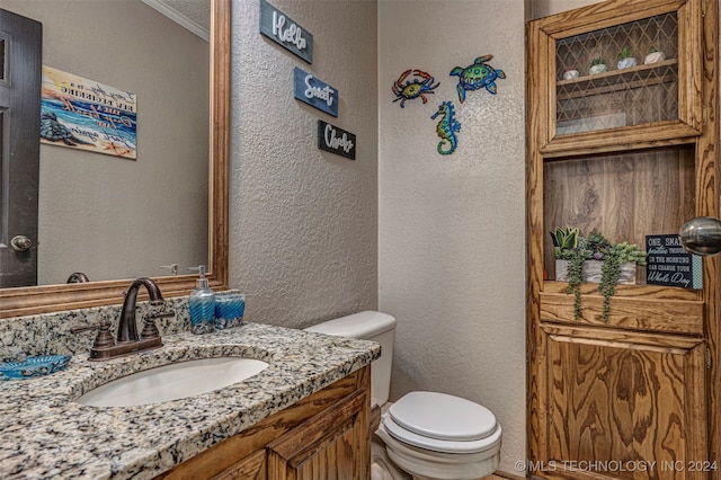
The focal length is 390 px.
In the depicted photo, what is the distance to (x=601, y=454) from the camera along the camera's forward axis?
1593 millimetres

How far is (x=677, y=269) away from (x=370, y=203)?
1.33 meters

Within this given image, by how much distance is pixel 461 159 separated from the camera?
1.90 m

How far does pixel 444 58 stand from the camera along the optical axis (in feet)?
6.39

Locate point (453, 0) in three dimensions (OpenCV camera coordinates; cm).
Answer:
(47, -120, 194)

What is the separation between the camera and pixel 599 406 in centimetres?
160

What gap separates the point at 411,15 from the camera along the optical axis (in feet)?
6.73

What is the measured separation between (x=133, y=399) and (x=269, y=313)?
61 centimetres

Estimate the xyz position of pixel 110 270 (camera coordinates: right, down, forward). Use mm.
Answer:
(-606, 75, 939)

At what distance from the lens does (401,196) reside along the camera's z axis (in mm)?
2051

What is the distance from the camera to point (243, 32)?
4.19 ft

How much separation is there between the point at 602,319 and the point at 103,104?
1.87 meters

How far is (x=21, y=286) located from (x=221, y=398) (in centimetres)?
53

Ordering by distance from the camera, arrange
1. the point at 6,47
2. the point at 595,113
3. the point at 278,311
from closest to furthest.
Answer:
the point at 6,47
the point at 278,311
the point at 595,113

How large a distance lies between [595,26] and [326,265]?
1.54 m

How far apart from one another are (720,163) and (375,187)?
1383 mm

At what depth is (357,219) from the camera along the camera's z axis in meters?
1.91

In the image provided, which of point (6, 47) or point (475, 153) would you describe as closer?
point (6, 47)

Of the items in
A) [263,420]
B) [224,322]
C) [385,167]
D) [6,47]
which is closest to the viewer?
[263,420]

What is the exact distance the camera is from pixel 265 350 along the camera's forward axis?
2.92ft

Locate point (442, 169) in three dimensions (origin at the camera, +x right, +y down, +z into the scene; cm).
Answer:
(41, -35, 194)

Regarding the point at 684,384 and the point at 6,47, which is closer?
the point at 6,47

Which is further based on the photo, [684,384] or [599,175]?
[599,175]
